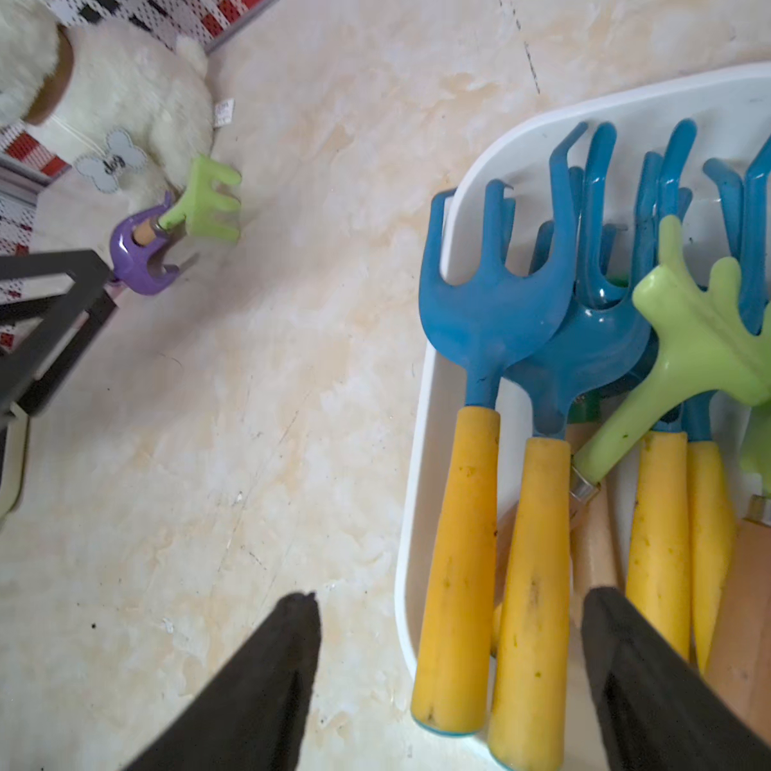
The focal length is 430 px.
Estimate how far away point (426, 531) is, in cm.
19.6
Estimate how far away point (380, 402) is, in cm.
29.1
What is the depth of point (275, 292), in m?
0.36
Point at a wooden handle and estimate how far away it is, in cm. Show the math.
Location: (451, 667)
Endpoints: (431, 567), (493, 573)
Apparent span = √((493 - 431)² + (573 - 567)²) = 62 px
Real span ≈ 2.2 cm
Depth = focal length · real span / apparent span = 430 · 2.2 / 62 = 15.3 cm
